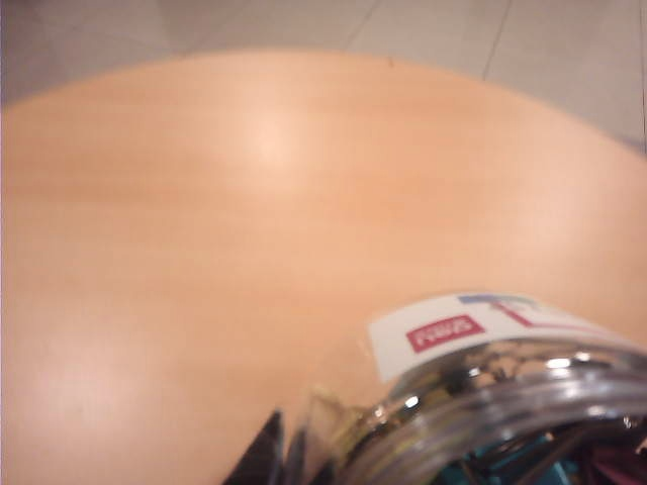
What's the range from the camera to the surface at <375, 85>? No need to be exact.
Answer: 19 in
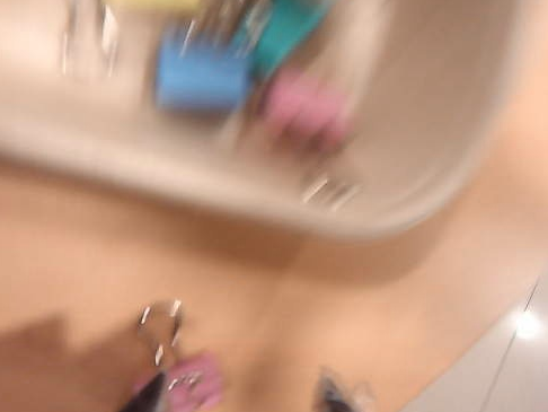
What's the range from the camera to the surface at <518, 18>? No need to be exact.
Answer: 5 in
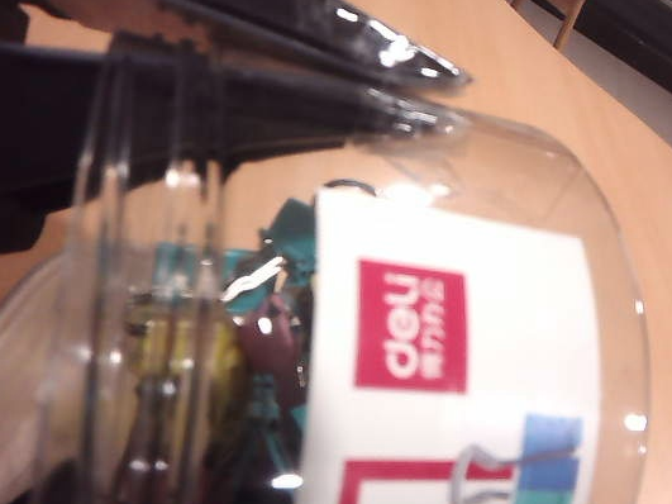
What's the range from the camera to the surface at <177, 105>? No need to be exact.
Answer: 3 in
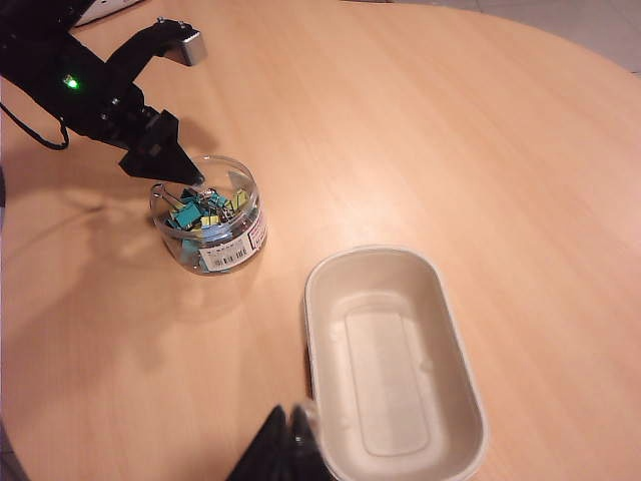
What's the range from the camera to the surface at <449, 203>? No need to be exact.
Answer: 19 in
